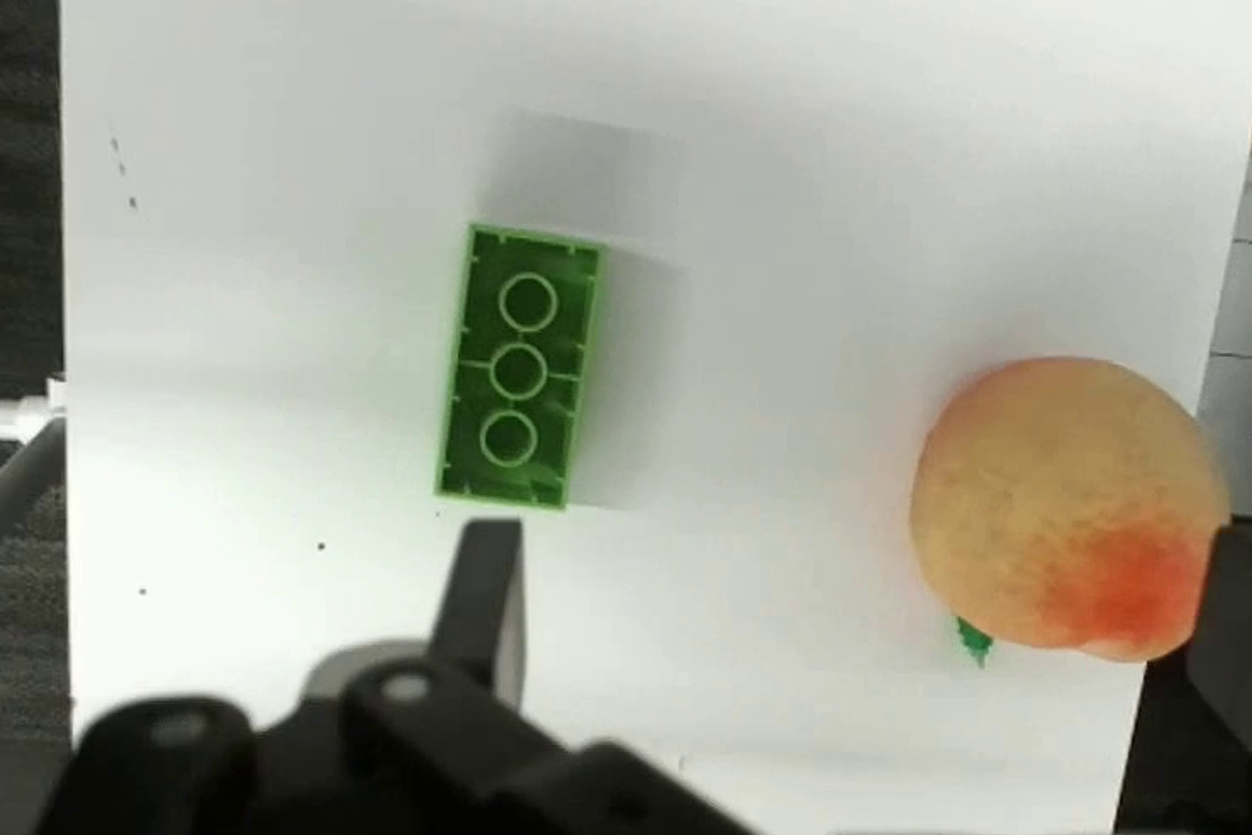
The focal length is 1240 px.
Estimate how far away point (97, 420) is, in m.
0.303
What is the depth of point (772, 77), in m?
0.307
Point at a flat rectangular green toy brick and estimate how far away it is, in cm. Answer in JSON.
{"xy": [519, 367], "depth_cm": 29.8}
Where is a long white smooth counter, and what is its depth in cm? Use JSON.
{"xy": [270, 309], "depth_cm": 30.3}
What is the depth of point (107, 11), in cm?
28.1
